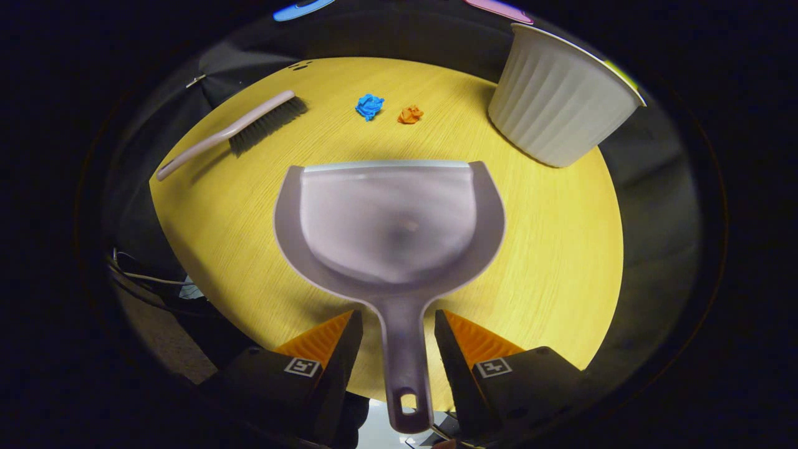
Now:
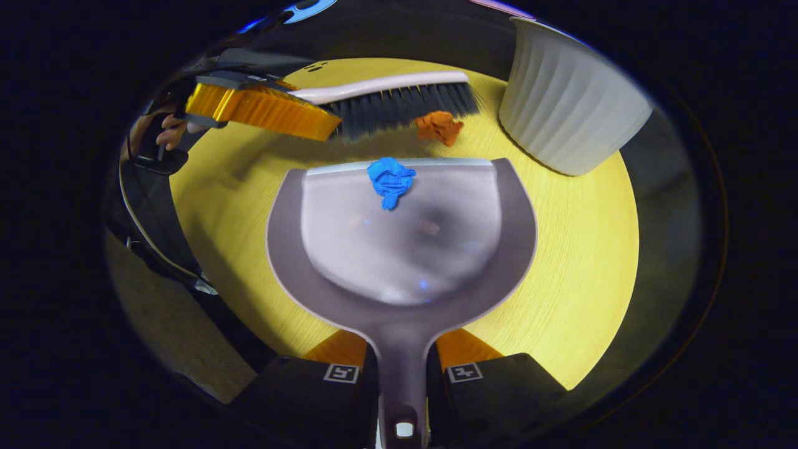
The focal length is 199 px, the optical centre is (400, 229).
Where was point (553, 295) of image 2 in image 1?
[552, 269]
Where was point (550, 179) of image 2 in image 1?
[538, 170]
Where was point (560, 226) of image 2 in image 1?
[550, 211]
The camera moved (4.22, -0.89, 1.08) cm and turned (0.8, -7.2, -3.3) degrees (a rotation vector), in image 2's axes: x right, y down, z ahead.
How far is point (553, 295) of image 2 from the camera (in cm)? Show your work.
Same point in image 1: (552, 269)
Lens distortion: too large to triangulate
Depth by eye ≈ 14.3 cm
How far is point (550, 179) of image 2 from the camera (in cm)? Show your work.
Same point in image 1: (538, 170)
Lens distortion: too large to triangulate
Depth by eye ≈ 19.0 cm
